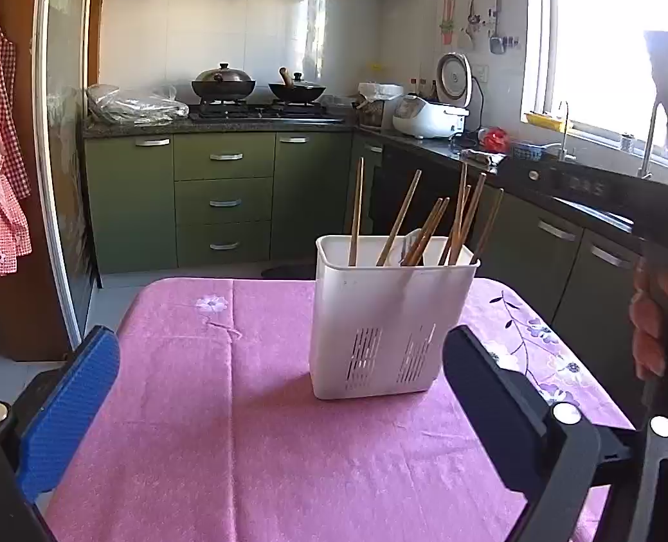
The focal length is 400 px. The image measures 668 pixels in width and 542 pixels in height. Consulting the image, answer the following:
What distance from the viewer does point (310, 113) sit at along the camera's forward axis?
77.65 inches

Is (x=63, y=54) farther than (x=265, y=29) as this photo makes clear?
No

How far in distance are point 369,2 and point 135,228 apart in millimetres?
1991

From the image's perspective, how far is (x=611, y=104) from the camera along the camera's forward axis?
1.273m

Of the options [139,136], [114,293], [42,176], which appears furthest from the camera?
[114,293]

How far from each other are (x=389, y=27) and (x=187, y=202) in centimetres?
168.8

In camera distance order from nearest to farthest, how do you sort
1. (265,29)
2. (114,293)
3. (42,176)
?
1. (42,176)
2. (114,293)
3. (265,29)

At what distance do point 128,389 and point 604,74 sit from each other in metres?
1.904

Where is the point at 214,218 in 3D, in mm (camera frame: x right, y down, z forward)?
(-566, -245, 1805)

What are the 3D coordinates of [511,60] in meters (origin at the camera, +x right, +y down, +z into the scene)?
(0.874, -0.943, 1.537)

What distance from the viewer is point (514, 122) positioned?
1.615 metres

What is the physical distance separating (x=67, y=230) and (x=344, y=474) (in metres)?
1.336

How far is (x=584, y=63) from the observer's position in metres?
1.326

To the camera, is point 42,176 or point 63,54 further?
point 63,54

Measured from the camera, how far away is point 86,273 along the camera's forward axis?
4.879ft

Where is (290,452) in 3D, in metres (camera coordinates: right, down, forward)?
(-0.034, 0.165, 0.329)

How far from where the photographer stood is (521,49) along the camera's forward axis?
57.79 inches

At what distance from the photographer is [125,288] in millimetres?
1755

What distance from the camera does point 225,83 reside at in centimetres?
166.2

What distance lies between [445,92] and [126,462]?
190.2 cm

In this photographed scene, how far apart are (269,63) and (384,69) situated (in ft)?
2.423

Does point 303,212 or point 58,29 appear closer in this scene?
point 58,29

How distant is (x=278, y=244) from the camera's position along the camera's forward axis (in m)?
2.030
